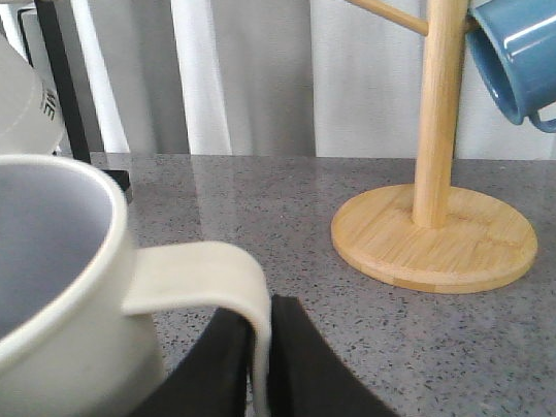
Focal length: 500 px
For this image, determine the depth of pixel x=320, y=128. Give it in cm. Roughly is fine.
Around 50 cm.
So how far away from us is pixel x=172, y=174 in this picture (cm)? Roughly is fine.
Depth: 48 cm.
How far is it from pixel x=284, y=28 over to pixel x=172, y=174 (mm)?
Around 177 mm, point to point.
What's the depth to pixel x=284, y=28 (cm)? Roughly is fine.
Around 49 cm.
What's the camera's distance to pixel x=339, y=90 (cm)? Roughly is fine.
Somewhere near 47 cm.
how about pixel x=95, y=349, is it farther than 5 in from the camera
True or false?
false
